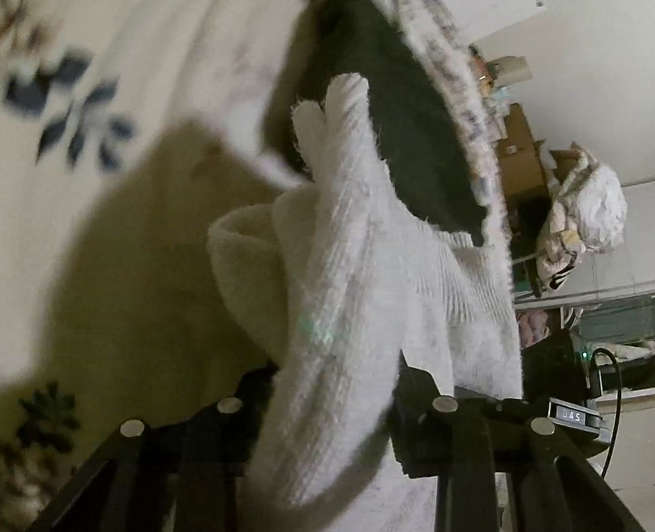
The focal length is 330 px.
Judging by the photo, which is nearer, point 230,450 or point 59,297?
point 230,450

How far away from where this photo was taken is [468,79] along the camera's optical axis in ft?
2.399

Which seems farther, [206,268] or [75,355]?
[206,268]

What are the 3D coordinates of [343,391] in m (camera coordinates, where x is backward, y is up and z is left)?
(-0.075, -0.030, -0.004)

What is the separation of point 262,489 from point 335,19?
31.1 cm

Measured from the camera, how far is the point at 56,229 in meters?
0.089

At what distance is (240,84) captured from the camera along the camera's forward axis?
16.4cm

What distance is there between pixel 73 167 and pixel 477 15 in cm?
147.5

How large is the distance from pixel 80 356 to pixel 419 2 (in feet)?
2.865

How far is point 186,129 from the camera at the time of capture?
0.451 ft

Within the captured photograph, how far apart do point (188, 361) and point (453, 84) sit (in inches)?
26.62

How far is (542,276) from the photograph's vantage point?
4.787ft

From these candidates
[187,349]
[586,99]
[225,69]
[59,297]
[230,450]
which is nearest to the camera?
[230,450]

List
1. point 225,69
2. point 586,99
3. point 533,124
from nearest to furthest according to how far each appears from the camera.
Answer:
point 225,69, point 586,99, point 533,124

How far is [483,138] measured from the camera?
66.0 centimetres

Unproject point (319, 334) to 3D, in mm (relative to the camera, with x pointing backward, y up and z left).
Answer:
(-79, -17, 2)

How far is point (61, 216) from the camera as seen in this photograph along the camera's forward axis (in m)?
0.091

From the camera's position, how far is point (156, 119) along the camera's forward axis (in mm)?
125

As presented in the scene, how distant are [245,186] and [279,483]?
13.9cm

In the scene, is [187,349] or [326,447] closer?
[326,447]

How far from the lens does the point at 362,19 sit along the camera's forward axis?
8.81 inches

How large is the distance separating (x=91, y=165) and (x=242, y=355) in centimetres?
10.8

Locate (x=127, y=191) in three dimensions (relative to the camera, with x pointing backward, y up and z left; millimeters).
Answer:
(-115, 30, 83)
